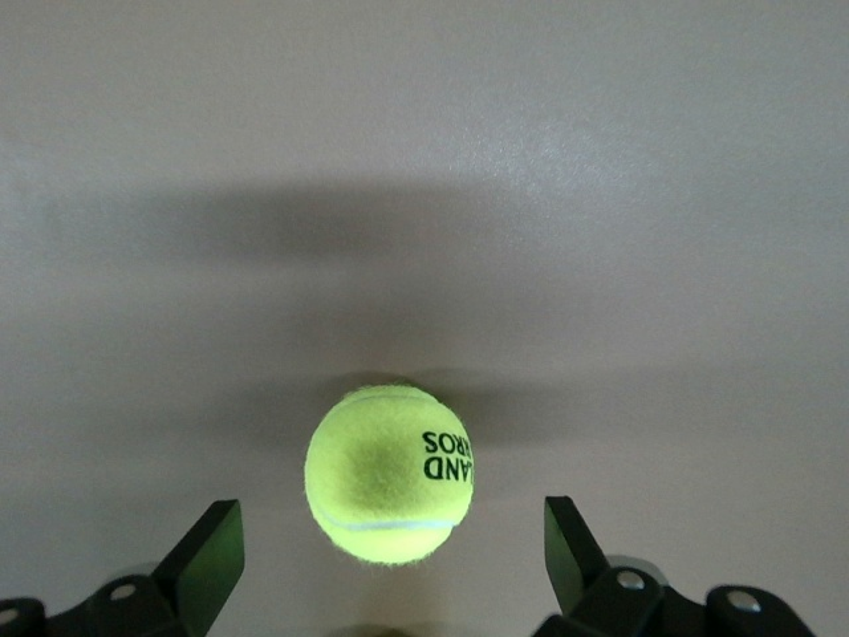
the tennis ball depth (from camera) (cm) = 18.6
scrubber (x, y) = Not found
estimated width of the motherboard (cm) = Not in frame
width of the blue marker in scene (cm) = No blue marker in view
